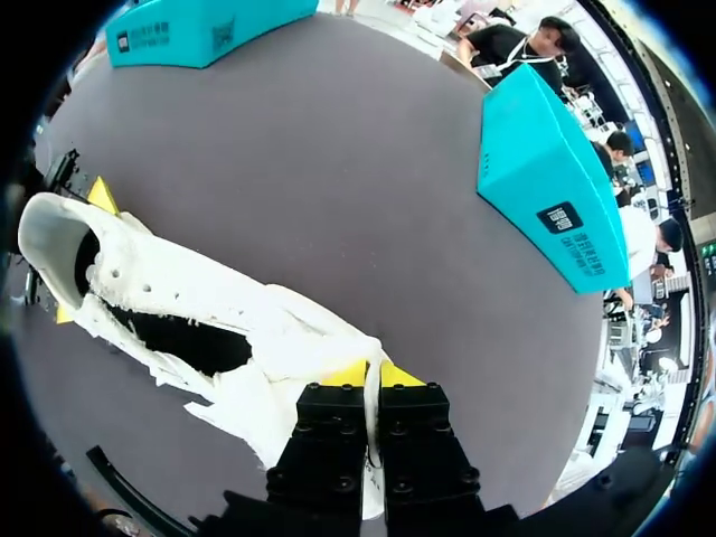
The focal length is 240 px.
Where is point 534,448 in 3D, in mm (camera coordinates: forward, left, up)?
(261, -287, -311)

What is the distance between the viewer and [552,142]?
0.511ft

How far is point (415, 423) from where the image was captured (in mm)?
72

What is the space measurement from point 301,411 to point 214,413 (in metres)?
0.10

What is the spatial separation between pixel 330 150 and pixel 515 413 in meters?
0.40

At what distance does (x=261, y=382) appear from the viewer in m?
0.12

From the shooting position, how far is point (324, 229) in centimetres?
18.7

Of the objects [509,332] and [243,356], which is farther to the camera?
[509,332]

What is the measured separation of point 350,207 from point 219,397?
0.595 feet

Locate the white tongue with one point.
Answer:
[326,363]

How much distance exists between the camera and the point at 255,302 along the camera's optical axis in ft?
0.41

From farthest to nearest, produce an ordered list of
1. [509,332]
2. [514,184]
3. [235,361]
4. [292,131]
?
[509,332]
[514,184]
[292,131]
[235,361]

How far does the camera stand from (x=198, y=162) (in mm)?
150

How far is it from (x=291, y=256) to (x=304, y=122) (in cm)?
14.2

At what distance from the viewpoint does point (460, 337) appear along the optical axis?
0.729ft

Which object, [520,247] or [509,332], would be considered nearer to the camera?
[509,332]

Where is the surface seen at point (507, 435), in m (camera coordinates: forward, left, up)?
(0.235, -0.187, -0.226)

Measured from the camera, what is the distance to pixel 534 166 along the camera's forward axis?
188 millimetres
